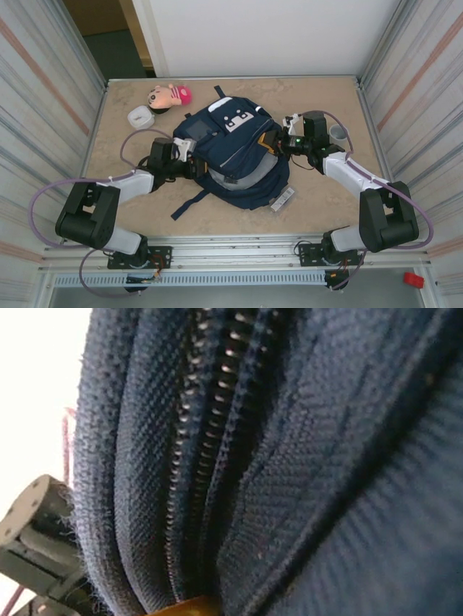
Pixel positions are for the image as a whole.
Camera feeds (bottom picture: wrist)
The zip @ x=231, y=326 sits 5.6 cm from the gripper's fingertips.
